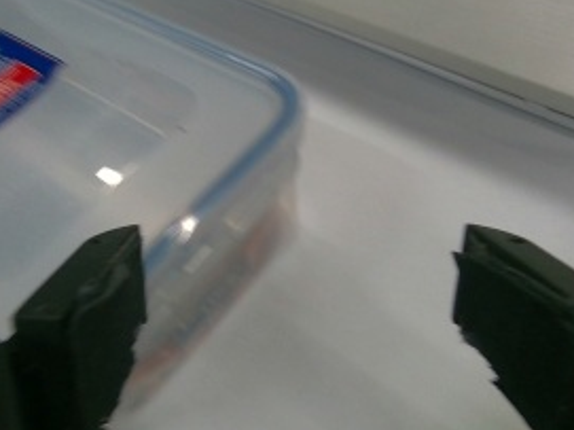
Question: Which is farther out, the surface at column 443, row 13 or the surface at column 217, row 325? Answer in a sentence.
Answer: Depth comparison of the surface at column 443, row 13 and the surface at column 217, row 325: the farther is the surface at column 443, row 13.

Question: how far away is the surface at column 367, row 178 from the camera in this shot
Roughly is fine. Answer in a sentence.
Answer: The z-distance from the camera to the surface at column 367, row 178 is 20 centimeters.

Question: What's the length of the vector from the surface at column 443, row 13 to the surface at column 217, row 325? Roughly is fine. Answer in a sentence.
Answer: The surface at column 217, row 325 lies at a distance from the surface at column 443, row 13 of about 19 centimeters.

